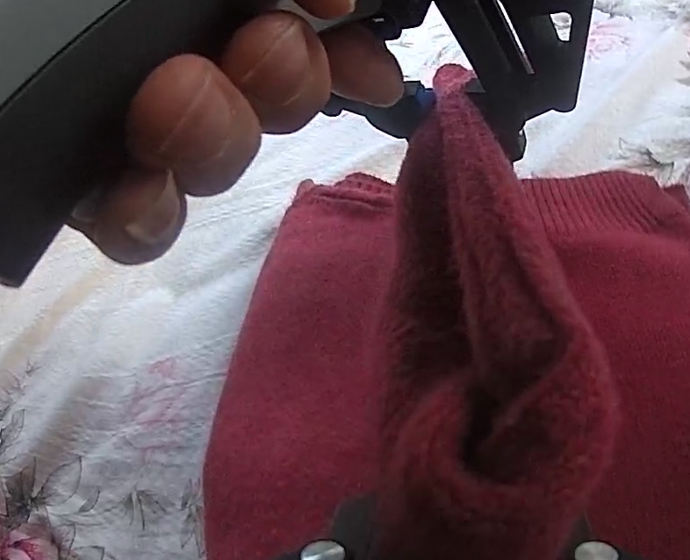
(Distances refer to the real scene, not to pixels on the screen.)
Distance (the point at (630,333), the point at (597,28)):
16.0 in.
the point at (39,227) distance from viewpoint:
4.0 in.
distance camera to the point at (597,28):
18.9 in.
